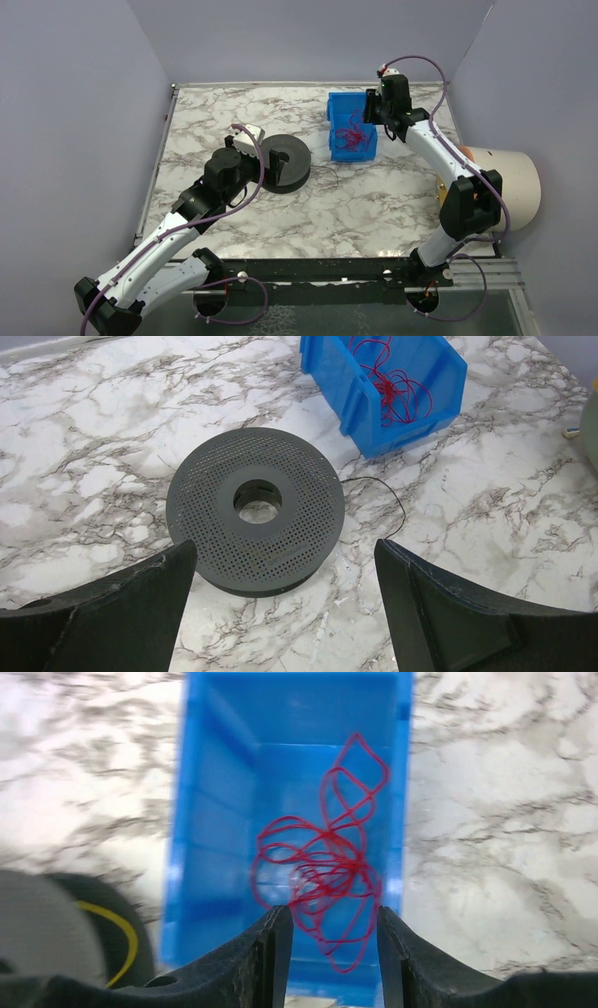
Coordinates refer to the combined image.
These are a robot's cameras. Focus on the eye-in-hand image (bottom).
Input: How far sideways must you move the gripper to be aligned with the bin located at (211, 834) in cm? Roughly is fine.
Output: 9 cm to the left
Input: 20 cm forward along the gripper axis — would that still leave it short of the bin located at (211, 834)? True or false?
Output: false
